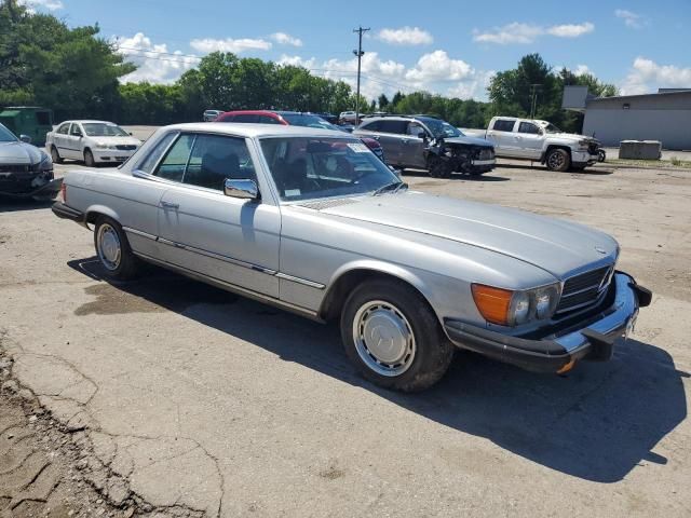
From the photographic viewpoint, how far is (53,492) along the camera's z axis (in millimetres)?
2650

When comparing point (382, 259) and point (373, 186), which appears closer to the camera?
point (382, 259)

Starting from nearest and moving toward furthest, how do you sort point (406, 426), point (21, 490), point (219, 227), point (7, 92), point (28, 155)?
point (21, 490) < point (406, 426) < point (219, 227) < point (28, 155) < point (7, 92)

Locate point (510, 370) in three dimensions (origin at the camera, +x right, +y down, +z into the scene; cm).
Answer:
(115, 78, 398)

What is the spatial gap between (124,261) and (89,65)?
5176 cm

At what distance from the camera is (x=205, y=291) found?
544 cm

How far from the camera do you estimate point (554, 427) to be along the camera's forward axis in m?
3.25

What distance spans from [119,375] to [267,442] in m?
1.30

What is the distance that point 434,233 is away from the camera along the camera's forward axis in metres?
3.52

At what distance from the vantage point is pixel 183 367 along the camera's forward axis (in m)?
3.87

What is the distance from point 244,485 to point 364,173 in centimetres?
273

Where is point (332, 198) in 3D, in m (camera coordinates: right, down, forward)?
(-0.10, -0.45, 4.23)

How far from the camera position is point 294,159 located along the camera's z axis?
438cm

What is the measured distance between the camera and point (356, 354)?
3695mm

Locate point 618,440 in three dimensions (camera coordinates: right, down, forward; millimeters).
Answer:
(1502, 1002, 3139)

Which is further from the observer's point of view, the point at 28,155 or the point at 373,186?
the point at 28,155

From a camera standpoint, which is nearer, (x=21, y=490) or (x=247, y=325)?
(x=21, y=490)

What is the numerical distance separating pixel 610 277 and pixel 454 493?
2.07 metres

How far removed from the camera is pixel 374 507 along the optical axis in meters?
2.55

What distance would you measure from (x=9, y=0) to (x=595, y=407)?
5653cm

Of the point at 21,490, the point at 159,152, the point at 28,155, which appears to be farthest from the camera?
the point at 28,155

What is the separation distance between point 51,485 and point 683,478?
3070mm

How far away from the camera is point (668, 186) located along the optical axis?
54.9 feet
